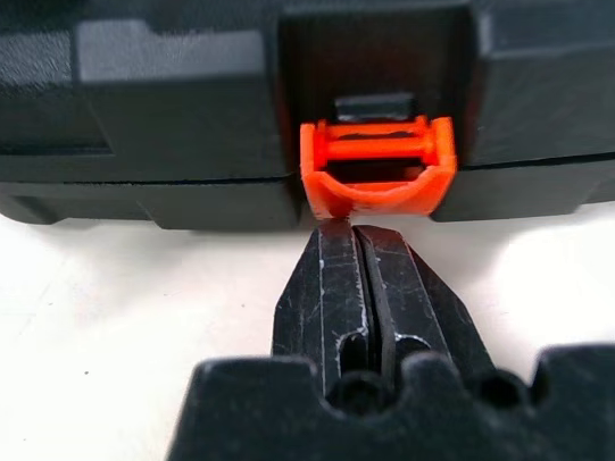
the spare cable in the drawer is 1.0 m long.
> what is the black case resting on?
the black case is resting on a pale, whitish surface.
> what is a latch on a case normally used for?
it's normally used to keep the case's lid shut.
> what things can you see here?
a black case, an orange latch, black gripper fingers, a pale surface
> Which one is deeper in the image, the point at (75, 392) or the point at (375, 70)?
The point at (75, 392).
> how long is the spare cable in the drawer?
the spare cable is 1.0 m long.
